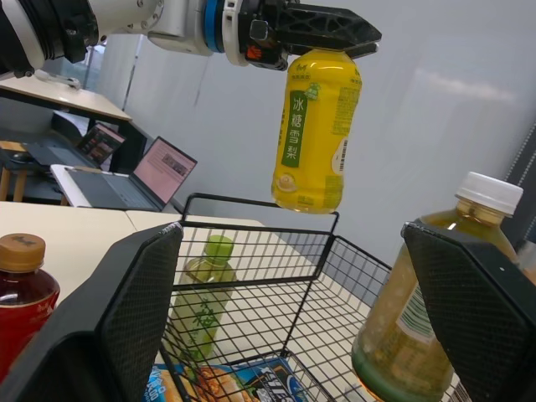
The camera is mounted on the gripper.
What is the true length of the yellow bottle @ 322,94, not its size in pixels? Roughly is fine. ~11 cm
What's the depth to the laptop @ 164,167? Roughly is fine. ~111 cm
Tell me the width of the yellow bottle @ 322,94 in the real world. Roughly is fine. ~5 cm
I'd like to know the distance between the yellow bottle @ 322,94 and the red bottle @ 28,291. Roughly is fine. ~24 cm
